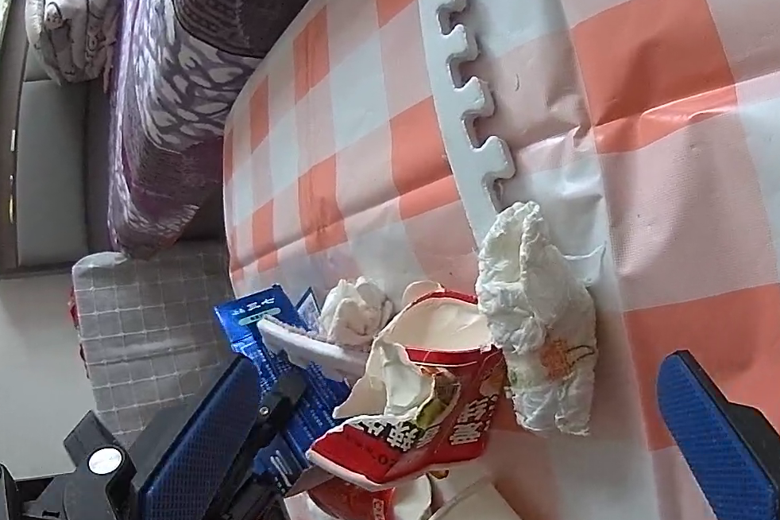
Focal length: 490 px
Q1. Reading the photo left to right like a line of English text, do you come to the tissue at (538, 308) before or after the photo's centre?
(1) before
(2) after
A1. 2

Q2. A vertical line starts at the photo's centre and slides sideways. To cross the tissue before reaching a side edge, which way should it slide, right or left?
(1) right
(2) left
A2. 1

